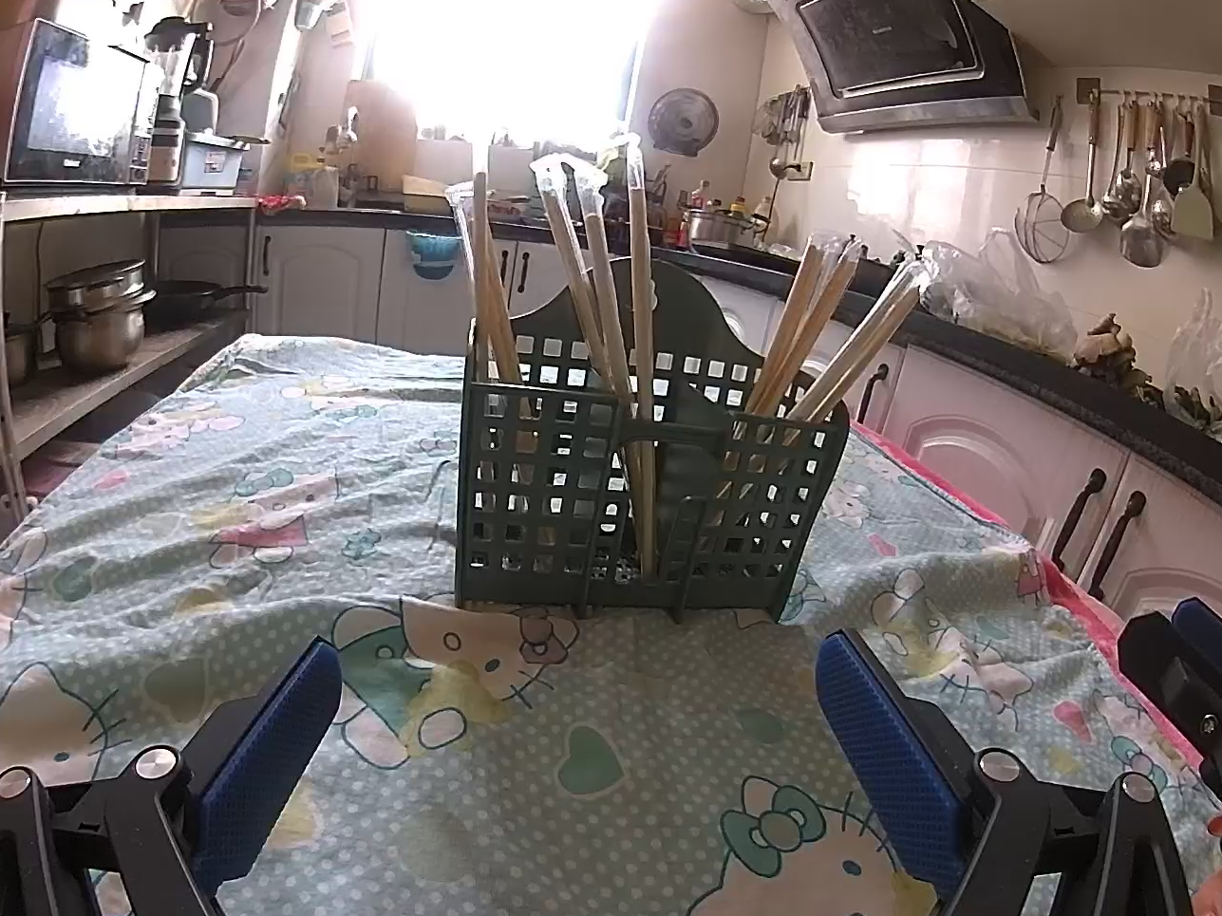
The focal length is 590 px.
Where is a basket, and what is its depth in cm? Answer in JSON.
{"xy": [547, 520], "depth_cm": 25.5}
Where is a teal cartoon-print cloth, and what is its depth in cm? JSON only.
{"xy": [605, 842], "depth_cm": 16.1}
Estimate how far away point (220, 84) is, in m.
1.393
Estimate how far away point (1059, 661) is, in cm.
26.4
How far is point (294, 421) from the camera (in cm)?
42.8
